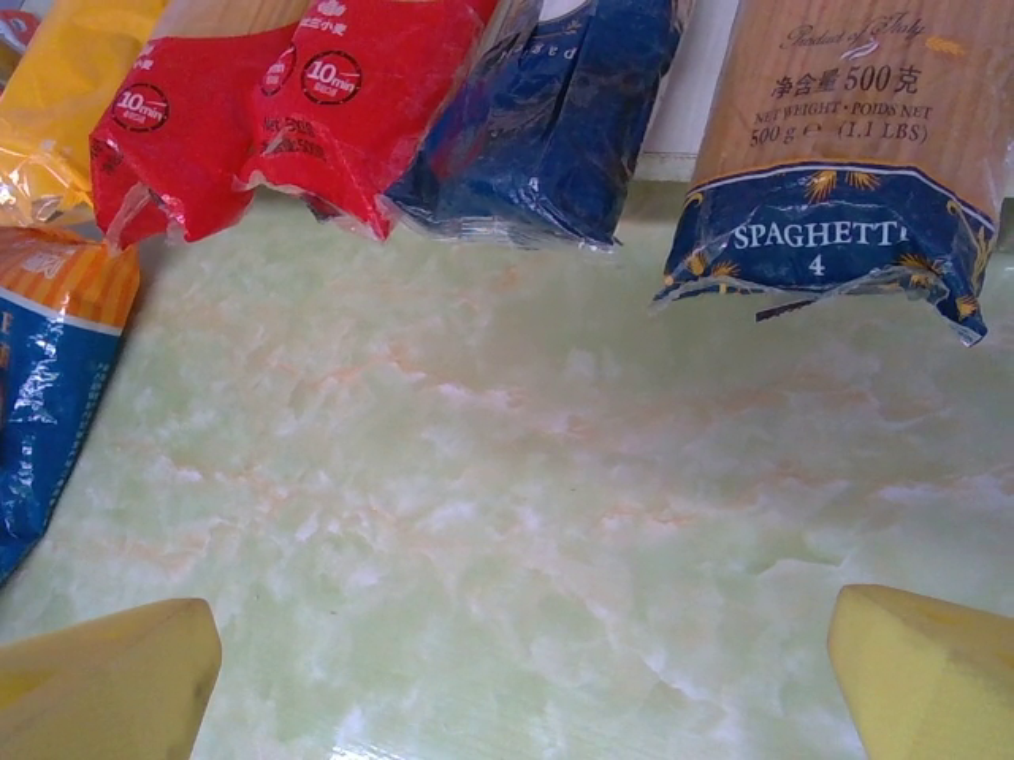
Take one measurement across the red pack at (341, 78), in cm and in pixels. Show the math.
Actual size ≈ 5.5 cm
Edge pixels: (286, 52), (430, 121)
Size in the image = sqrt((430 - 286)^2 + (121 - 52)^2) = 160 px
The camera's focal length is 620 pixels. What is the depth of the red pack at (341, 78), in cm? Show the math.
Depth = focal length * actual size / size in the image = 620 * 5.5 / 160 = 21.3 cm
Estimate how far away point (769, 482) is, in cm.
22.1
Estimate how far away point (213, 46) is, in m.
0.248
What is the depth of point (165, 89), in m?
0.240
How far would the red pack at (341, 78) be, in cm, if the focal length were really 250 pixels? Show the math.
Depth = focal length * actual size / size in the image = 250 * 5.5 / 160 = 8.6 cm
